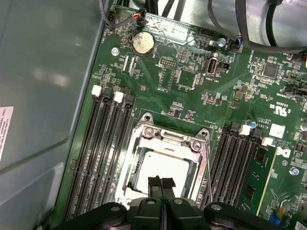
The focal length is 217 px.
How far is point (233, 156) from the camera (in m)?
0.200
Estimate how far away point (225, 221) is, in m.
0.098
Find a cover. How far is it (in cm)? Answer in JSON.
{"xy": [165, 133], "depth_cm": 19.9}
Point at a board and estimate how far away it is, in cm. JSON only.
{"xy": [191, 83], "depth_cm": 20.4}
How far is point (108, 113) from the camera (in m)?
0.202
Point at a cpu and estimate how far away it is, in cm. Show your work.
Position in the image: (164, 167)
Edges: (140, 169), (185, 182)
Size in pixels = sqrt((185 - 140)**2 + (182 - 169)**2) = 47 px
Actual size ~ 4.3 cm
Distance = focal length * actual size / size in pixels = 217 * 4.3 / 47 = 19.9 cm
